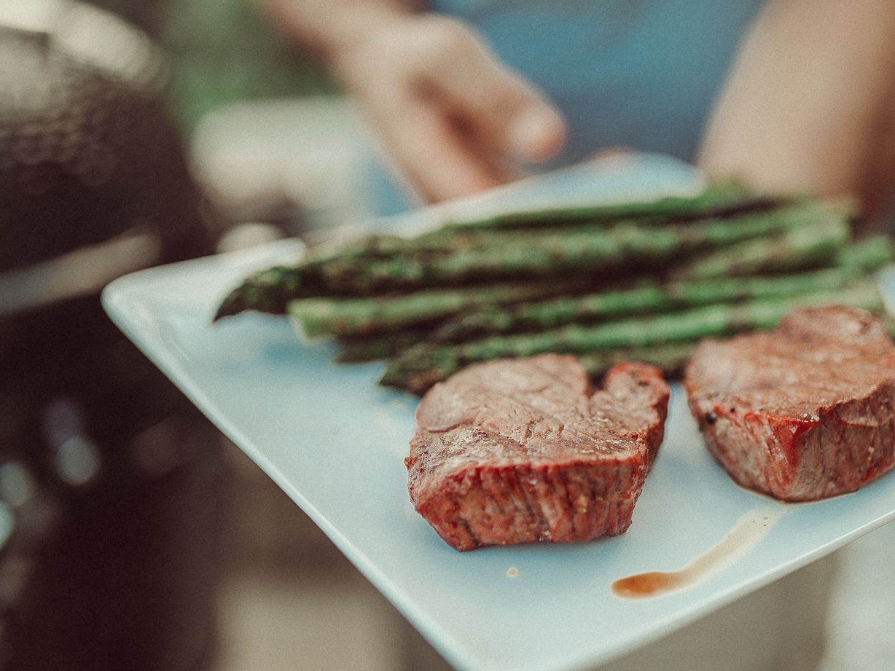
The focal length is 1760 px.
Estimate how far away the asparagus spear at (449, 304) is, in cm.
53.1
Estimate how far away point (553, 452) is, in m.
0.454
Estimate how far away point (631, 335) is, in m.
0.542
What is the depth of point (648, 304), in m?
0.556
